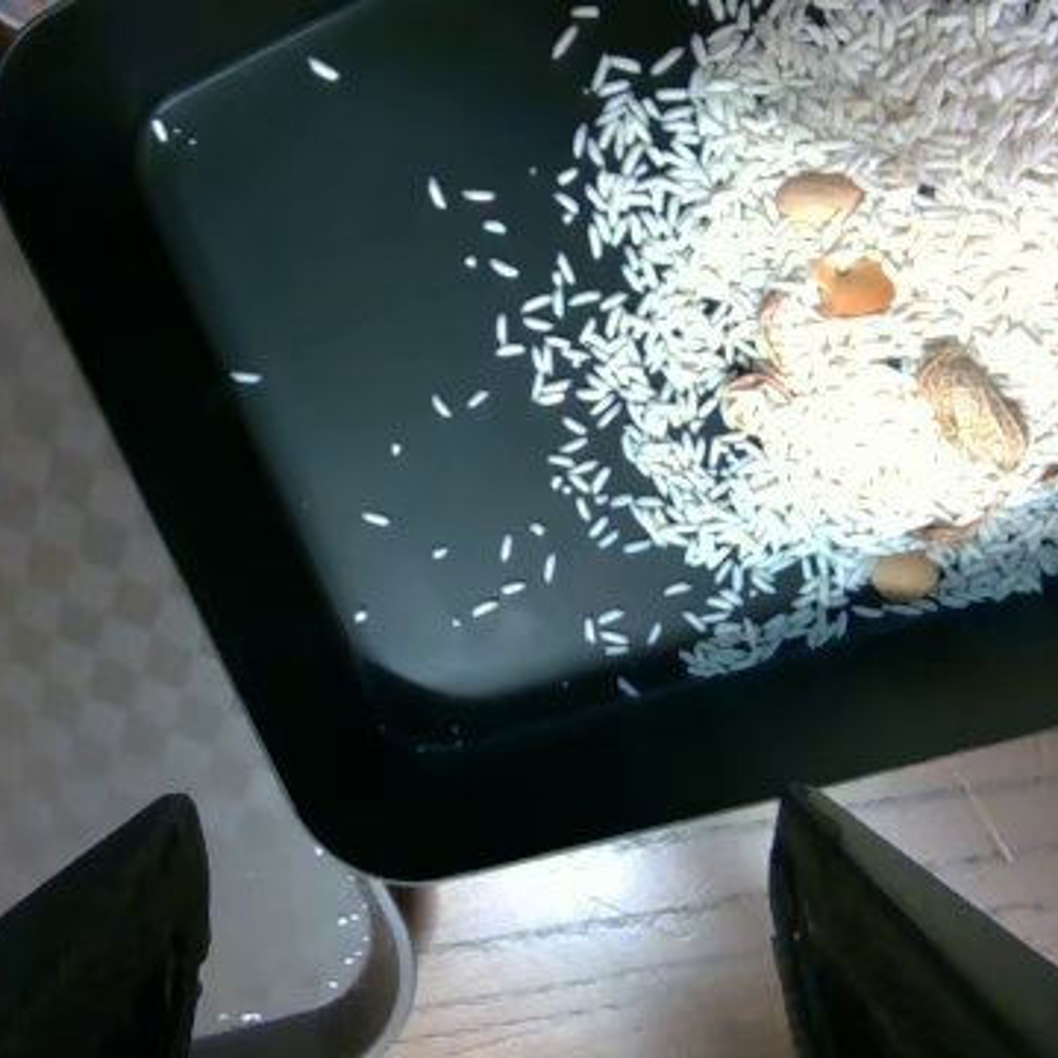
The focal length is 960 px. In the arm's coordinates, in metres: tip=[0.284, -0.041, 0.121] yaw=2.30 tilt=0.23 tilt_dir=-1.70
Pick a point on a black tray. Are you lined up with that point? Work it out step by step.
Black tray: pixel (239, 251)
Spot straight below the gripper: (557, 532)
Error right in the image ~ -0.073 m
Error up in the image ~ 0.062 m
Image right, in the arm's axes = (cos(yaw), sin(yaw)) = (cos(2.30), sin(2.30)) = (-0.666, 0.746)
Image up, in the arm's axes = (-sin(yaw), cos(yaw)) = (-0.746, -0.666)
Move = error right * image right + error up * image up = -0.073 * (-0.666, 0.746) + 0.062 * (-0.746, -0.666) = (0.002, -0.096) m
New position = tip + move = (0.284, -0.041) + (0.002, -0.096) = (0.286, -0.137) m
Distance to move = sqrt(0.002**2 + (-0.096)**2) = 0.096 m
Lined up (within 0.02 m)? 0.096 >= 0.02, so no
